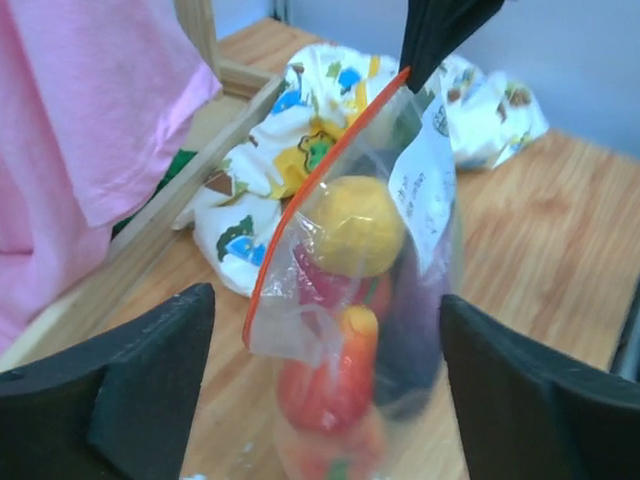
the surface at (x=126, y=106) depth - 0.250 m
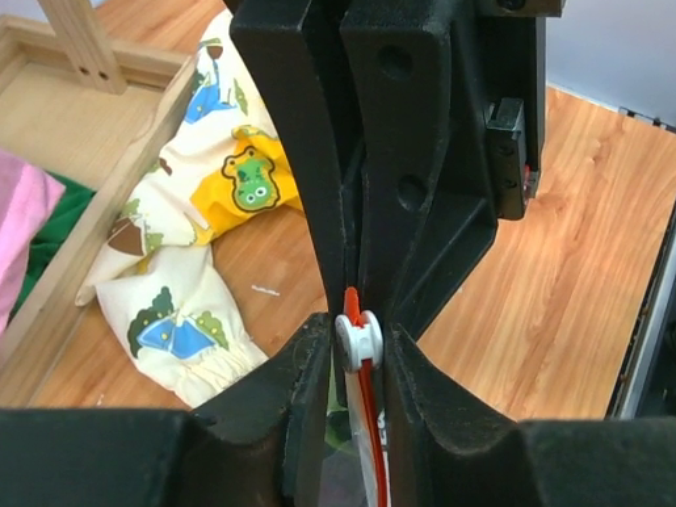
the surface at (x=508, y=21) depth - 0.124 m
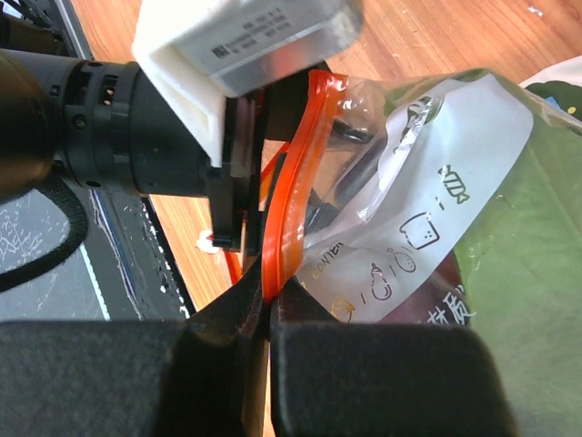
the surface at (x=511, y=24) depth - 0.220 m
